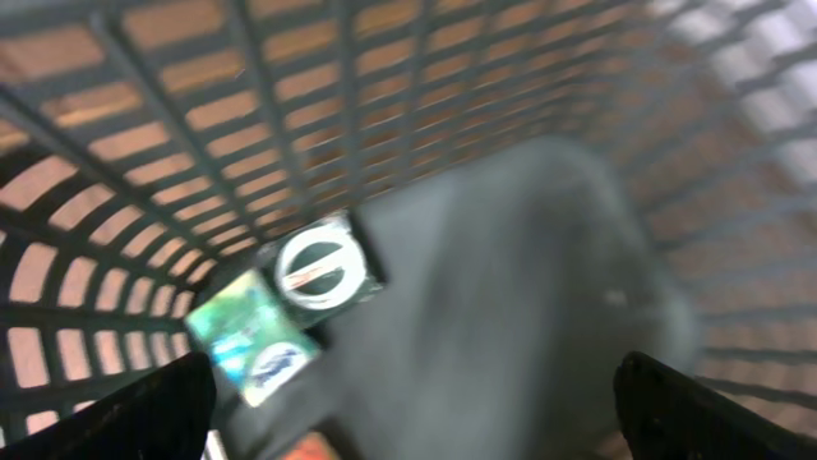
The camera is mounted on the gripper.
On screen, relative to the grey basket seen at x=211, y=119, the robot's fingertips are lower.
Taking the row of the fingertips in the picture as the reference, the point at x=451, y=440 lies below it.
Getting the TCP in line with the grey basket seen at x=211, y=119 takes 81 mm to the left and 39 mm up.
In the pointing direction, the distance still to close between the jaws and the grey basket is 100 mm.
